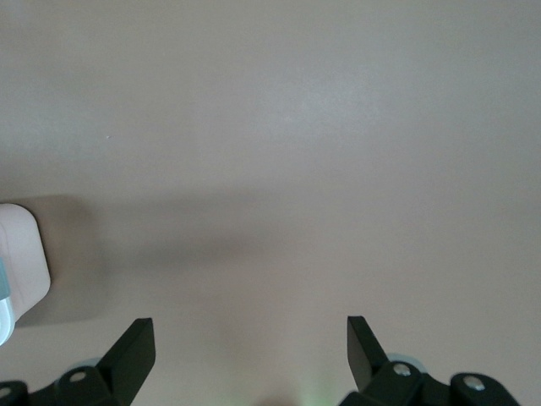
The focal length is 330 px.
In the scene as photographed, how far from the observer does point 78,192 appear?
0.61 meters

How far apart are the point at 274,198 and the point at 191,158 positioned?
0.17 meters

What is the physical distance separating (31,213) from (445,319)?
0.83 metres

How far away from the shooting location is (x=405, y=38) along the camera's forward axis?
0.56 m

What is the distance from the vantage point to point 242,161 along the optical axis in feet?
1.95

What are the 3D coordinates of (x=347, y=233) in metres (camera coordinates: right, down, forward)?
(0.143, 0.054, 0.620)

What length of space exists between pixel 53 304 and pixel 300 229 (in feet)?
1.69

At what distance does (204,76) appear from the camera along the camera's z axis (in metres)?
0.57

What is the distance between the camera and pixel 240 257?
0.63 meters

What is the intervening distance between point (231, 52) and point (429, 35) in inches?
13.44

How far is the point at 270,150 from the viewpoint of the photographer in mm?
591

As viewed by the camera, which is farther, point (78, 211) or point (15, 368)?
point (15, 368)

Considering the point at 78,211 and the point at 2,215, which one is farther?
the point at 78,211

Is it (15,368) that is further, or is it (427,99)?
(15,368)

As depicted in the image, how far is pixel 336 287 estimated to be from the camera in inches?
25.24

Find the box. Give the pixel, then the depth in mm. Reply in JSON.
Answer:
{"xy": [22, 259], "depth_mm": 544}

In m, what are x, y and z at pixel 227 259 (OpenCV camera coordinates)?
(-0.086, 0.106, 0.630)

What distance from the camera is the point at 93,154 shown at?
59.3 centimetres
